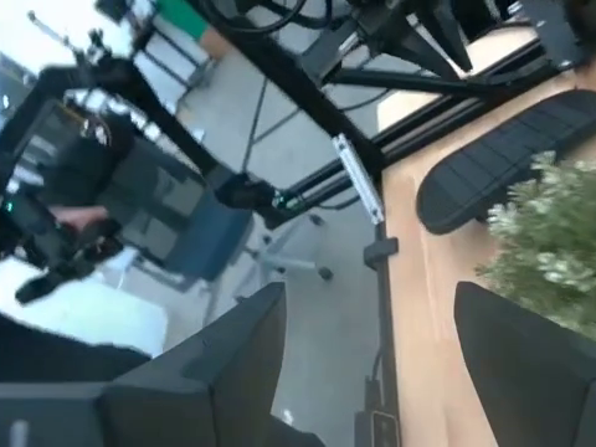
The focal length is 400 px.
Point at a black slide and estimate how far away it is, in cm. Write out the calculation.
Pixel: (467, 184)
Endpoints: (422, 222), (592, 90)
Apparent size = √((592 - 422)² + (222 - 90)²) = 215 px
True size ≈ 25.6 cm
Distance from the camera = focal length × true size / apparent size = 400 × 25.6 / 215 = 47.6 cm
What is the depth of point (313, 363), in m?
1.766
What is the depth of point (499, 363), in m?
0.083
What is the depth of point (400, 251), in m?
0.589
